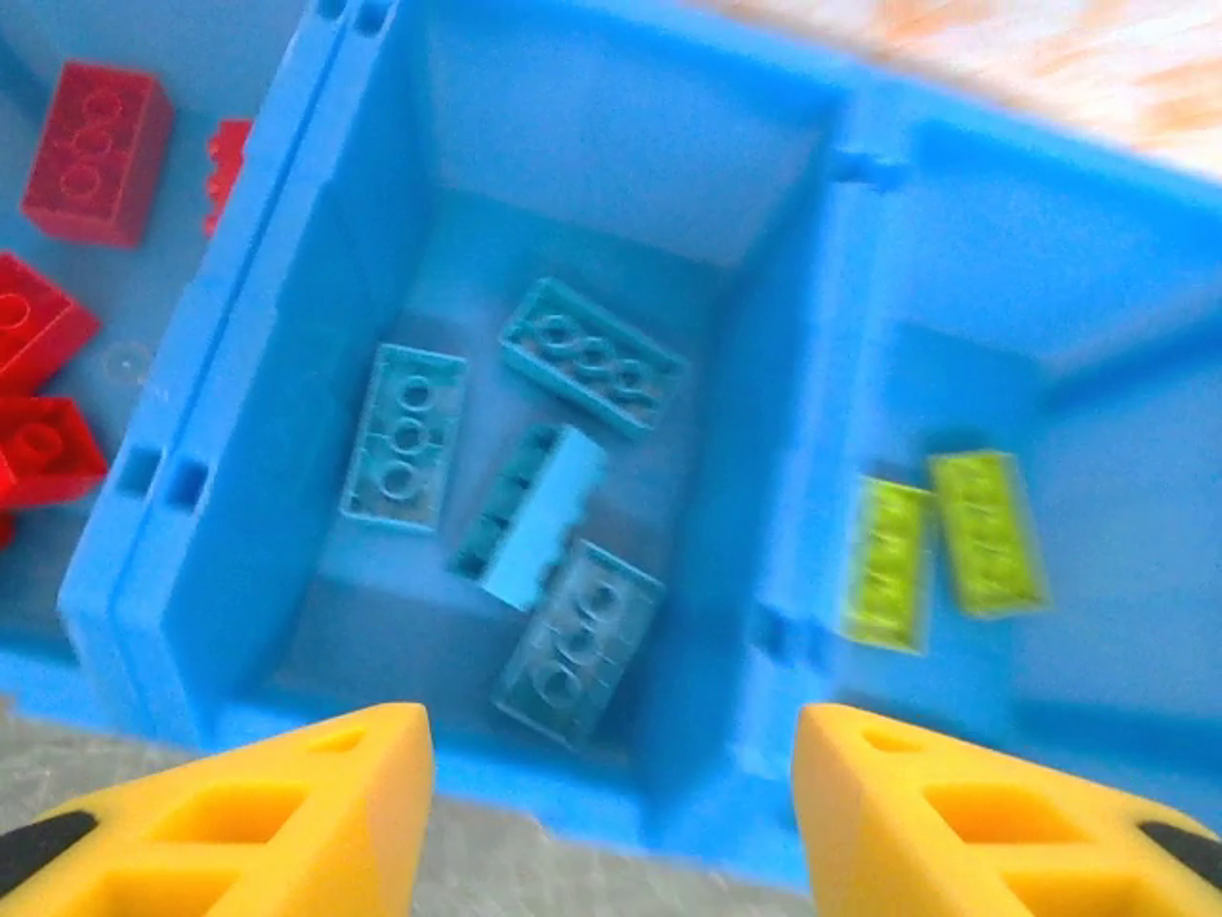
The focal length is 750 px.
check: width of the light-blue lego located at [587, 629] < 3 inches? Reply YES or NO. YES.
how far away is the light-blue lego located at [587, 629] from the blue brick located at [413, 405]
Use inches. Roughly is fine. 4 inches.
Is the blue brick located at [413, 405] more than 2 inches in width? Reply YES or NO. NO.
